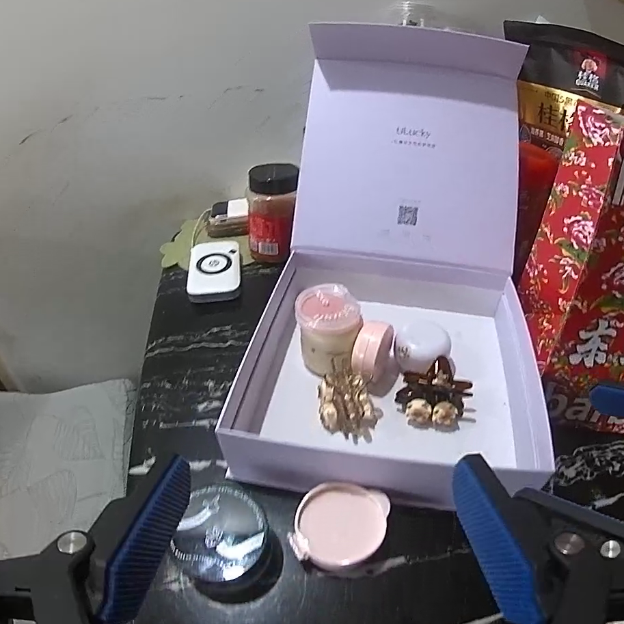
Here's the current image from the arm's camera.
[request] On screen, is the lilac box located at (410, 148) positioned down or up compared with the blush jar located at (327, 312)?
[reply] up
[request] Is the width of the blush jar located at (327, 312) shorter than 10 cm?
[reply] yep
